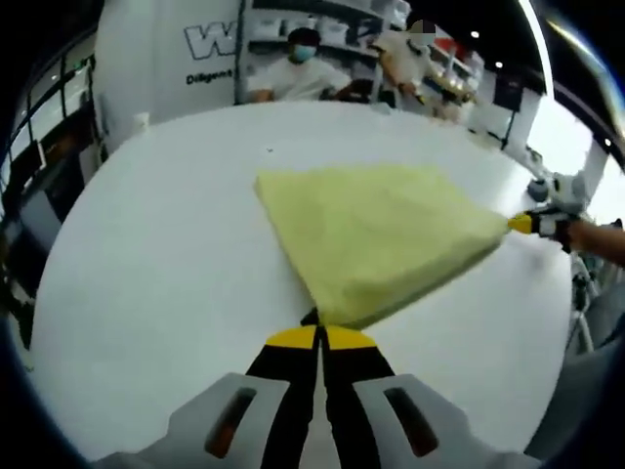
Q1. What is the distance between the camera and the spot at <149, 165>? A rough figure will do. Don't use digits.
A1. Three hundred eighteen millimetres.

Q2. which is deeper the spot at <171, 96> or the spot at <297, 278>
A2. The spot at <171, 96>.

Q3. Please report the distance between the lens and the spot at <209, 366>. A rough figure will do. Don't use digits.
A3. One hundred thirteen millimetres.

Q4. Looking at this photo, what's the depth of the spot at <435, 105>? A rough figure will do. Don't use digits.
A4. Two thousand two hundred twenty-eight millimetres.

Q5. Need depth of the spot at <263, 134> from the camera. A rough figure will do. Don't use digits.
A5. Four hundred forty-one millimetres.

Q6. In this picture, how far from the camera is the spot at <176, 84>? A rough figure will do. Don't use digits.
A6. One thousand four hundred thirty-eight millimetres.

